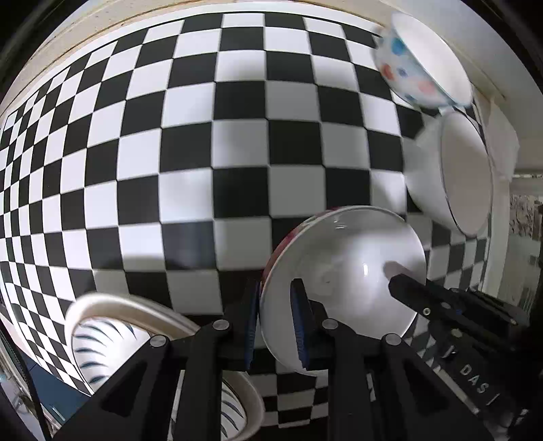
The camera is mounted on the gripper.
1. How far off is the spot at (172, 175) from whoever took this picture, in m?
0.141 metres
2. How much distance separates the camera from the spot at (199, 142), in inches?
5.6 inches
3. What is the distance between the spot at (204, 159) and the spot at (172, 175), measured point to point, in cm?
2.8 centimetres
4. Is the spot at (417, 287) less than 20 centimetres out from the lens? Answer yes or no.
yes
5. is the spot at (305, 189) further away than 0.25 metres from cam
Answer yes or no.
no
